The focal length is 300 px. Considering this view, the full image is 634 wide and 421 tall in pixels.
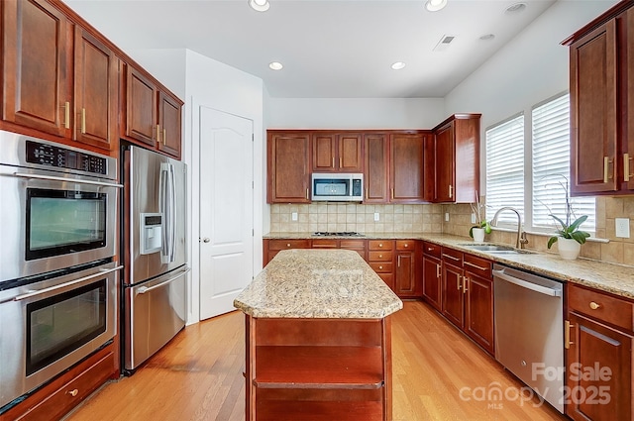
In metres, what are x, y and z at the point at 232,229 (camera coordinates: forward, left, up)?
(3.60, 1.01, -0.22)

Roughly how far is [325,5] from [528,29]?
1875 mm

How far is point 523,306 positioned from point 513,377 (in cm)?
62

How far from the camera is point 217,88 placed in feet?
11.4

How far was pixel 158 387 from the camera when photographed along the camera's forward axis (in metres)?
2.11

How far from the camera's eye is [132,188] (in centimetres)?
223

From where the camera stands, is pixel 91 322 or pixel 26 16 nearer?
pixel 26 16

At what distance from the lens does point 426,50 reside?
318 centimetres

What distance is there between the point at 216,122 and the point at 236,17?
1.15 metres

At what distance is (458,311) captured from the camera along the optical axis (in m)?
3.02

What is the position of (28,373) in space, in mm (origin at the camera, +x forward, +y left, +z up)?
(1488, 1422, -805)

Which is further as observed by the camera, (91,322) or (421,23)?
(421,23)

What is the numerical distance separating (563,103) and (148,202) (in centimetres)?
337

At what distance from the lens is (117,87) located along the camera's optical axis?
7.12 ft

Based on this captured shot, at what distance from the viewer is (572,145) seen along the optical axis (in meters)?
1.97

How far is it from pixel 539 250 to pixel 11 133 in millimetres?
3670

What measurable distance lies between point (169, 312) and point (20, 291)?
4.53 feet

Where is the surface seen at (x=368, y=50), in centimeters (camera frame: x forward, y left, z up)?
(319, -54, 169)

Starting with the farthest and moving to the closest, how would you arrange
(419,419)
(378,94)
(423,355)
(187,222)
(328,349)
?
1. (378,94)
2. (187,222)
3. (423,355)
4. (419,419)
5. (328,349)

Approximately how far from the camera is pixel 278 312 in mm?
1043

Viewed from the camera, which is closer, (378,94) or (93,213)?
(93,213)

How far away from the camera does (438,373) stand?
2281mm

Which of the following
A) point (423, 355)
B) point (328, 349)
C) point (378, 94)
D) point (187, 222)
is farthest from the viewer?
point (378, 94)
